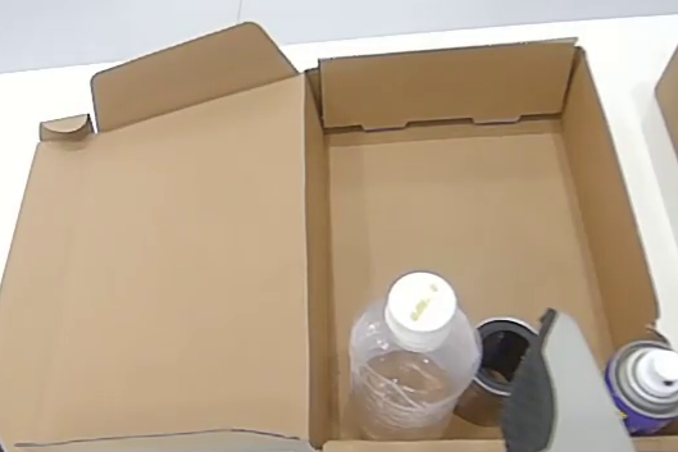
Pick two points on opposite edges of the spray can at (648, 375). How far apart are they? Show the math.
Actual size ≈ 4.7 cm
Edges: (633, 342), (670, 424)
Size in the image = √((670 - 633)² + (424 - 342)²) = 90 px
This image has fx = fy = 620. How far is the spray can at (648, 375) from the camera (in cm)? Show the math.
Distance = focal length × actual size / size in the image = 620 × 4.7 / 90 = 32.4 cm
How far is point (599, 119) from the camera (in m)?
0.447
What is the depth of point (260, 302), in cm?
42.4
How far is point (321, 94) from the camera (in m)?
0.524
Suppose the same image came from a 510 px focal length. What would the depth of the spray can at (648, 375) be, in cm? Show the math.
Distance = focal length × actual size / size in the image = 510 × 4.7 / 90 = 26.6 cm
